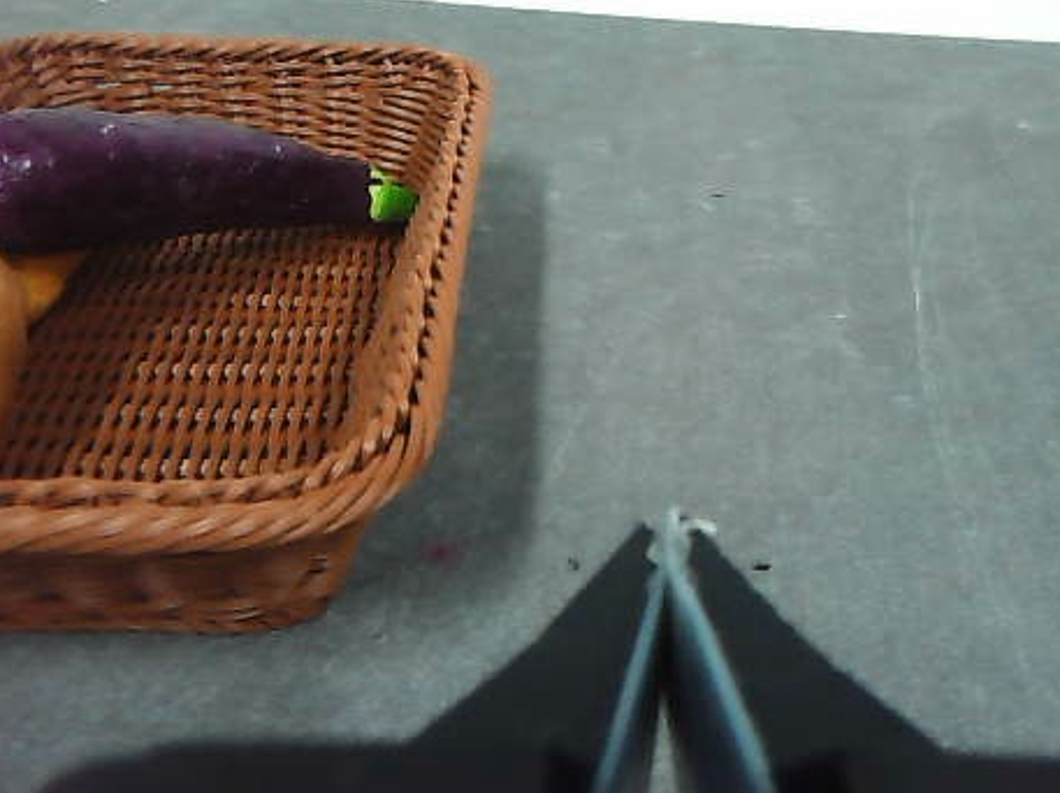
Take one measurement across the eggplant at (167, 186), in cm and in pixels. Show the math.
Physical size: about 3.6 cm
Opposite edges: (164, 116), (170, 234)
Apparent size = sqrt((170 - 164)^2 + (234 - 116)^2) = 118 px
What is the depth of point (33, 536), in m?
0.202
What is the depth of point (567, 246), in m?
0.438
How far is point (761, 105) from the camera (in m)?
0.596
